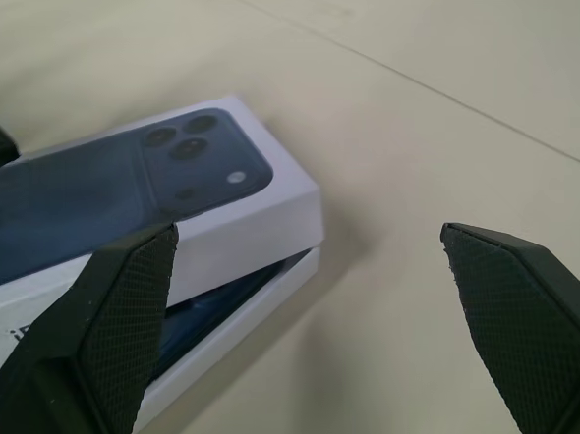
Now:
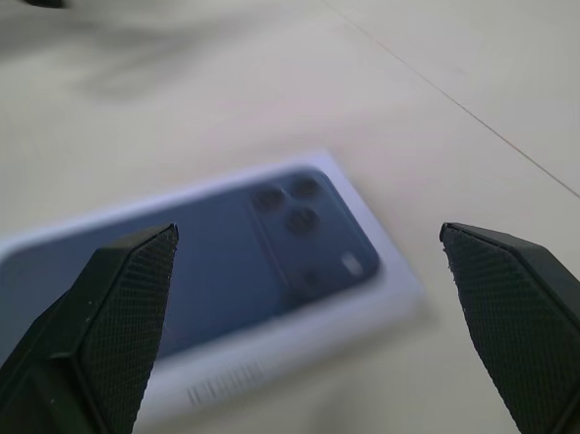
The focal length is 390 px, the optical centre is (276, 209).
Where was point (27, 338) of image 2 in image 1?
on the gripper
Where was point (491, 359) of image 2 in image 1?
on the gripper
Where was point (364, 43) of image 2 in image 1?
[236, 4]
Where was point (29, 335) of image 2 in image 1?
on the gripper
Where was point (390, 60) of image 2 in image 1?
[269, 17]
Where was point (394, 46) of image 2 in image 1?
[270, 0]
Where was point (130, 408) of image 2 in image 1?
on the gripper
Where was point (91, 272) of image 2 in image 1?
on the gripper
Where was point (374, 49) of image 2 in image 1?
[248, 9]
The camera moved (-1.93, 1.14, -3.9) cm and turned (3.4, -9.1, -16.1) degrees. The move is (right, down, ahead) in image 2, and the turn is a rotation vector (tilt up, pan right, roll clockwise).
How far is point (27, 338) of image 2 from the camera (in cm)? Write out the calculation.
Same point in image 1: it moves with the camera, so can't triangulate
Estimated depth ≈ 5.9 cm
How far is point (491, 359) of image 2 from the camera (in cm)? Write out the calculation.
Same point in image 1: it moves with the camera, so can't triangulate
Estimated depth ≈ 8.0 cm
